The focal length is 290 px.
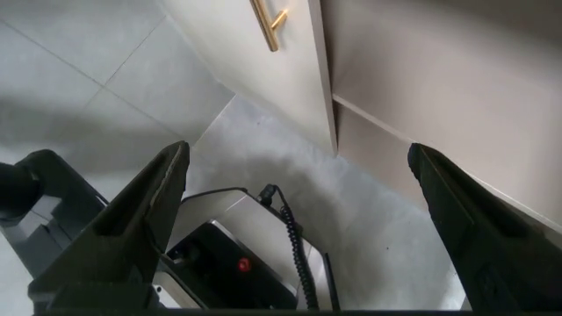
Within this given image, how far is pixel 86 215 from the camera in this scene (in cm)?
43.6

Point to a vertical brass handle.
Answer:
(266, 30)

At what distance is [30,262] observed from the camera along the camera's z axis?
426 mm

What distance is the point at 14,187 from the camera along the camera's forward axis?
1.427 feet

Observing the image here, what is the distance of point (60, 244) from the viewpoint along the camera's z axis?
42.1 cm
